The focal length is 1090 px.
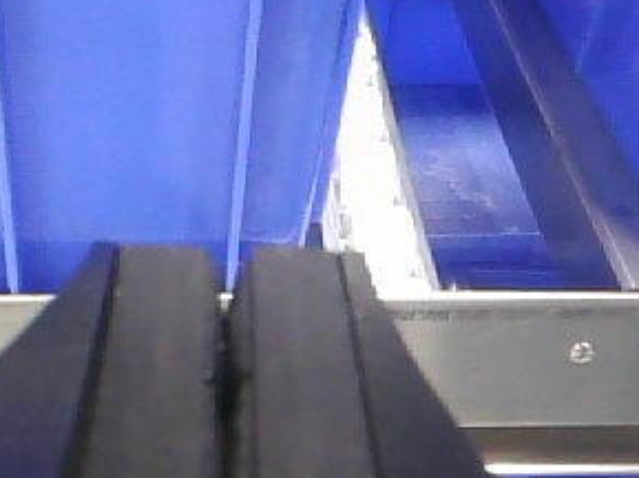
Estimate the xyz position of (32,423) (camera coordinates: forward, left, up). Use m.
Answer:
(0.083, 0.022, -0.014)

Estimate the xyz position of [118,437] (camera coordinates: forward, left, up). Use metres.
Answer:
(0.088, 0.016, -0.016)

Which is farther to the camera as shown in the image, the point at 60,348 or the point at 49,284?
the point at 49,284

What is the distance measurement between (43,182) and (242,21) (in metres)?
0.079

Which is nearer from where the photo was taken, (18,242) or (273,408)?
(273,408)

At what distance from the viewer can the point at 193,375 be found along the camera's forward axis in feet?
0.318

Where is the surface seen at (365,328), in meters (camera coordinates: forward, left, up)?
(0.105, -0.004, -0.008)

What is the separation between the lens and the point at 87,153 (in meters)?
0.306

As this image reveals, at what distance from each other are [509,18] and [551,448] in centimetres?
17.6

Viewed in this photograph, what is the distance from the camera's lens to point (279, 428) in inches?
3.57

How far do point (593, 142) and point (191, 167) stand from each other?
6.50 inches

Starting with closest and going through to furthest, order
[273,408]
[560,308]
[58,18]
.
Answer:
[273,408], [58,18], [560,308]

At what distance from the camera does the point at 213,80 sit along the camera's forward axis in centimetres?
29.4

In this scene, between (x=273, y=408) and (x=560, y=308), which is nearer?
(x=273, y=408)

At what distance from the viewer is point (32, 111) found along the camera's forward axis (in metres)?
0.290

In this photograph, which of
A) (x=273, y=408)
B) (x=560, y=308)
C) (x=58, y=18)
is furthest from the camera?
(x=560, y=308)

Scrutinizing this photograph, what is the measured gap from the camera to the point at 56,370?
0.300 ft

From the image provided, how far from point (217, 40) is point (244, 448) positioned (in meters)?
0.207

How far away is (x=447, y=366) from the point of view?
38.4 centimetres

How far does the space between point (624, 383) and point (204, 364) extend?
311 millimetres

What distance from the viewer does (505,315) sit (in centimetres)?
37.5

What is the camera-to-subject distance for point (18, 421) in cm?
8.3

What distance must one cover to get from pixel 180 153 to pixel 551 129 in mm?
163
